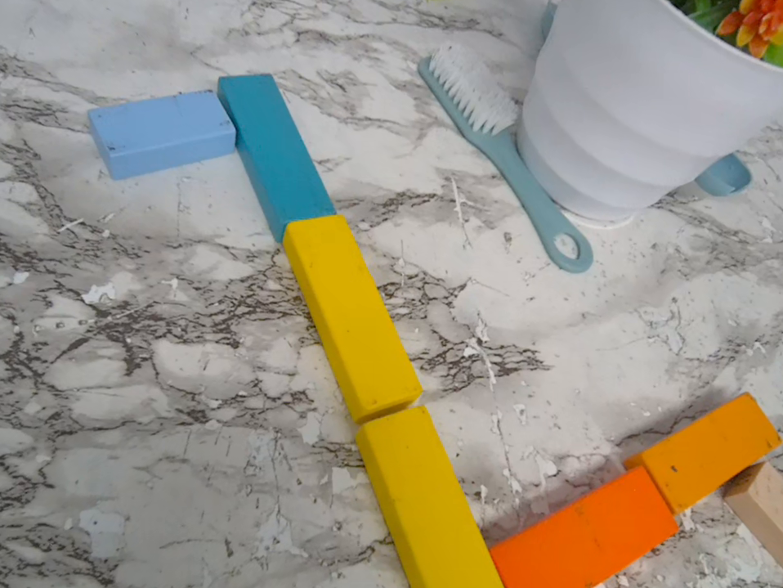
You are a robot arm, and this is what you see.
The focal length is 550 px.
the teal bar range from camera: 27 cm.
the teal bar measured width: 3 cm.
